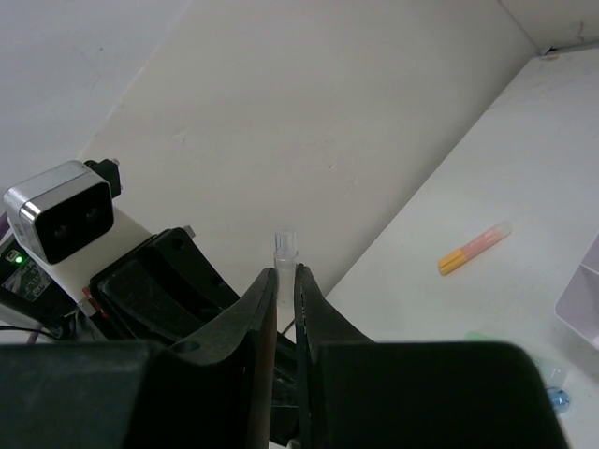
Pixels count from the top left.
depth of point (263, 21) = 0.65m
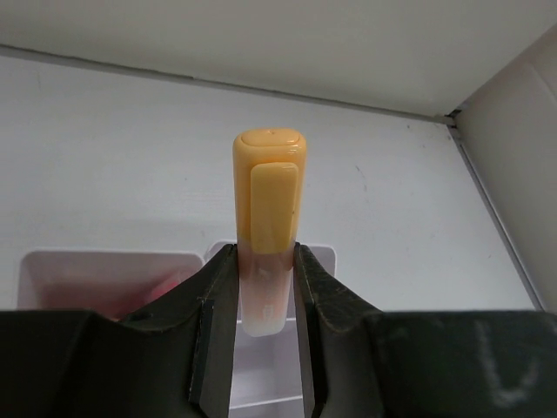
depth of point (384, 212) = 0.48m
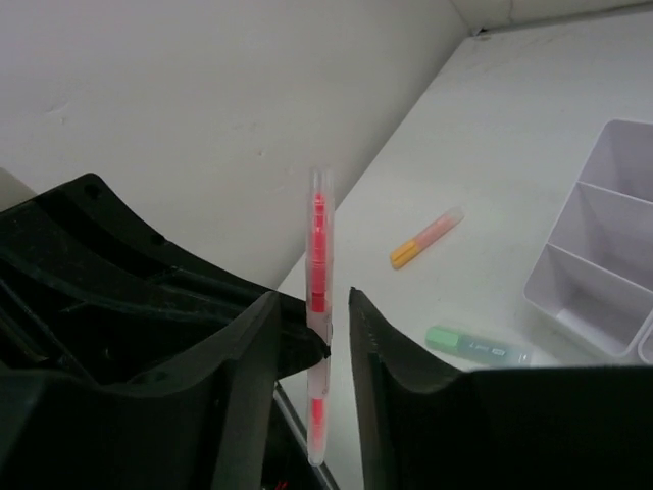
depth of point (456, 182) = 0.58m
